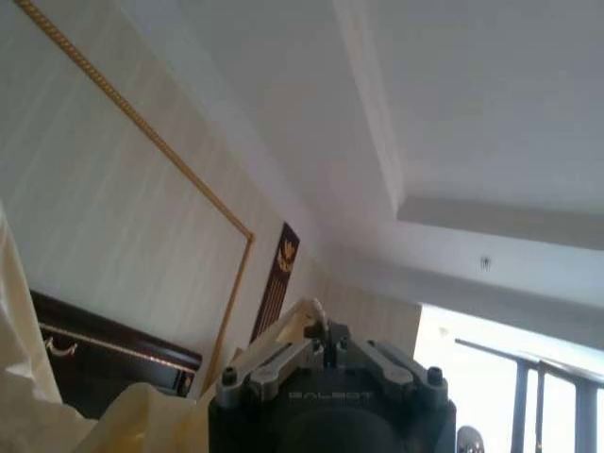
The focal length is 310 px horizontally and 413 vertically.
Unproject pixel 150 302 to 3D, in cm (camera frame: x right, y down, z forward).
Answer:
(-93.5, 31.7, 184.3)

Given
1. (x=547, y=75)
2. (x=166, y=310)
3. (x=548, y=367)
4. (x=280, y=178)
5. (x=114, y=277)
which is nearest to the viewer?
(x=547, y=75)

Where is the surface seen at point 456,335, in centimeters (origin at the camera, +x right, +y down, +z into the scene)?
(202.3, 103.6, 408.7)

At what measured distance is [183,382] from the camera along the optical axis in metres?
2.053

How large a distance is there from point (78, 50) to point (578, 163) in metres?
2.635

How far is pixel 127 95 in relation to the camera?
1.630 m

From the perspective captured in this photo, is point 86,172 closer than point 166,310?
Yes

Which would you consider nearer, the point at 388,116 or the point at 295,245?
the point at 388,116

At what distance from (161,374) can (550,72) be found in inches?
95.39

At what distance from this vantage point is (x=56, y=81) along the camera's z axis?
4.444 feet

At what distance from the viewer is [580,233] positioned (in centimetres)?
201.0

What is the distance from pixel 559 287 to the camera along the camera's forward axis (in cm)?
253.5

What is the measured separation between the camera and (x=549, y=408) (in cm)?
350.3

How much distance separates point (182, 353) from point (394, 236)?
78.03 inches

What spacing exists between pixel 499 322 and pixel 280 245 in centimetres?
215.3

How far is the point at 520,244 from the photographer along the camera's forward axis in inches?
90.06

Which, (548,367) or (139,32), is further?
(548,367)

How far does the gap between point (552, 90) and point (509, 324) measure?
195.6 cm

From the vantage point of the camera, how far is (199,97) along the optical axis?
200.8cm

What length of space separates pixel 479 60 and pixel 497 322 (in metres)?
2.151

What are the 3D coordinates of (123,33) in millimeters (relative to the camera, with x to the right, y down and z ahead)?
(-947, -776, 1580)

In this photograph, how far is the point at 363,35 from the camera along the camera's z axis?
1.581 m

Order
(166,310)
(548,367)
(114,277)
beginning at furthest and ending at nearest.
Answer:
(548,367)
(166,310)
(114,277)
